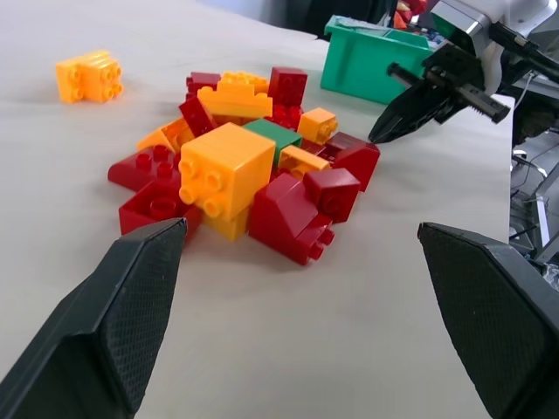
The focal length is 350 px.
Taking depth into account, the point at [362, 181] and the large yellow brick at [224, 171] are 13 centimetres apart.
The large yellow brick at [224, 171] has a depth from the camera of 16 centimetres.
Looking through the camera, the point at [284, 254] is about 20 centimetres away.
A string stretched from the point at [154, 254] to the point at [118, 312] would measure 2 centimetres.
distance from the point at [339, 56] to the point at [447, 300] is roughly 43 centimetres
